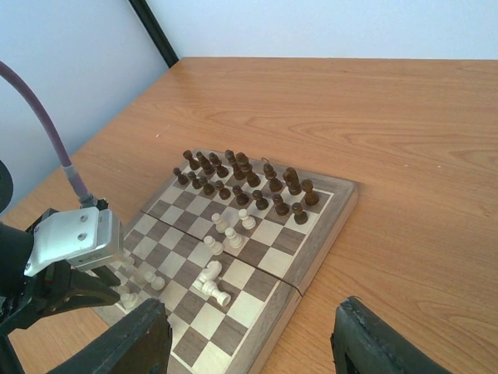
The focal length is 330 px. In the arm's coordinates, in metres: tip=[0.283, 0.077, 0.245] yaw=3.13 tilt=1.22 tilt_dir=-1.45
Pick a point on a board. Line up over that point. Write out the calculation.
Board: pixel (222, 346)
Where the gripper would land: below the picture
Offset right in the picture ≈ -0.108 m
Offset up in the picture ≈ 0.070 m
Picture right, in the arm's axes = (cos(yaw), sin(yaw)) = (cos(3.13), sin(3.13)) = (-1.000, 0.012)
Picture up, in the arm's axes = (-sin(yaw), cos(yaw)) = (-0.012, -1.000)
Move = offset right × picture right + offset up × picture up = -0.108 × (-1.000, 0.012) + 0.070 × (-0.012, -1.000) = (0.107, -0.071) m
Goal = tip + move = (0.283, 0.077) + (0.107, -0.071) = (0.390, 0.006) m
Length of the move = √(0.107² + (-0.071)²) = 0.128 m
Lined up before the move (within 0.02 m)? 0.128 ≥ 0.02, so no
